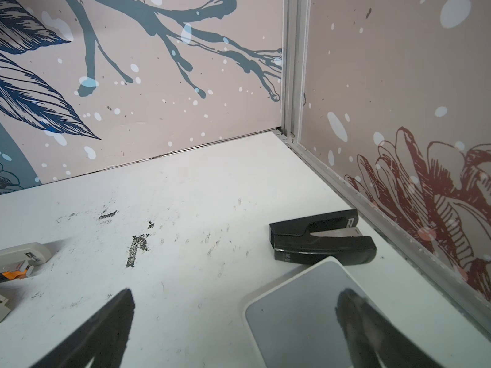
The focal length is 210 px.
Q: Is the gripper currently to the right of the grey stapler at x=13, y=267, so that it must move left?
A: Yes.
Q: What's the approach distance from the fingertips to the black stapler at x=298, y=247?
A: Around 0.101 m.
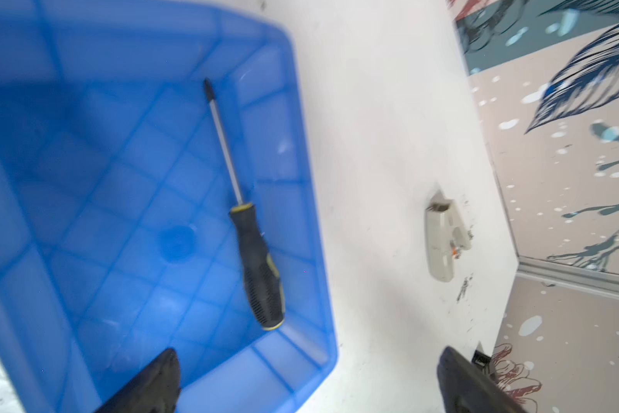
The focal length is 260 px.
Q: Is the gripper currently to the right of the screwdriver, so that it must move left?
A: Yes.
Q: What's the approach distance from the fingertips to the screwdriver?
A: Around 0.072 m.
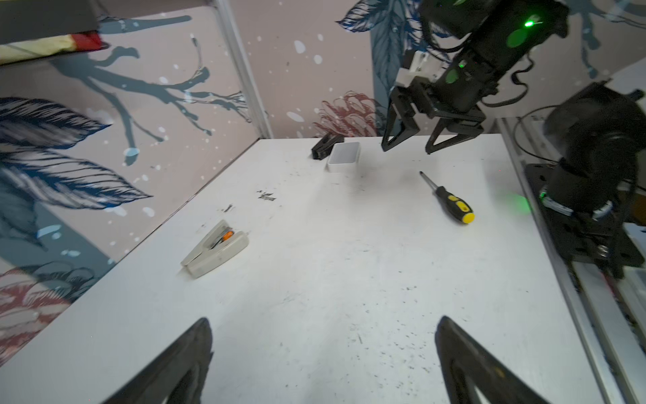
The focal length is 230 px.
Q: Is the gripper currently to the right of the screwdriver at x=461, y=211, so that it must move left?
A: No.
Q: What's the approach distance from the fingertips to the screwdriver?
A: Around 0.238 m.
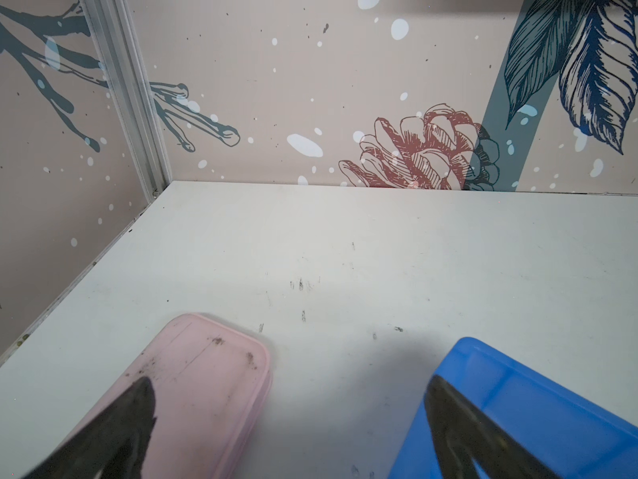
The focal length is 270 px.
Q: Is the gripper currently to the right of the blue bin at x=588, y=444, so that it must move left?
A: No.
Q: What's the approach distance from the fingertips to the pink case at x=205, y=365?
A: Around 0.061 m.
